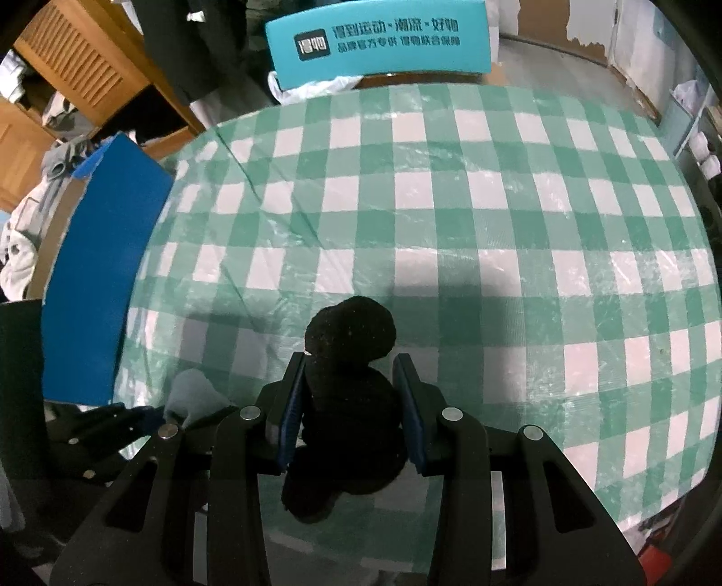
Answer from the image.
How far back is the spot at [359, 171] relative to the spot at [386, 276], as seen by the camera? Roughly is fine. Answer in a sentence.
The camera's distance to the spot at [359, 171] is greater than its distance to the spot at [386, 276] by 3 centimetres.

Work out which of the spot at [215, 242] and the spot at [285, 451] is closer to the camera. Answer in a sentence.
Between the spot at [215, 242] and the spot at [285, 451], the one that comes first in depth is the spot at [285, 451].

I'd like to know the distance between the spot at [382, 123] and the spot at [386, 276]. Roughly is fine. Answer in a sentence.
The spot at [382, 123] and the spot at [386, 276] sit about 15 centimetres from each other.

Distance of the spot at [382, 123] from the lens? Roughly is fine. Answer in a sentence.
The spot at [382, 123] has a depth from the camera of 22 centimetres.

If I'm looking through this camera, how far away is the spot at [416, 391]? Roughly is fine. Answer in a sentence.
From where the picture was taken, the spot at [416, 391] is about 9 centimetres away.

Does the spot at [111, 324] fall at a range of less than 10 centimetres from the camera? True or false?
False

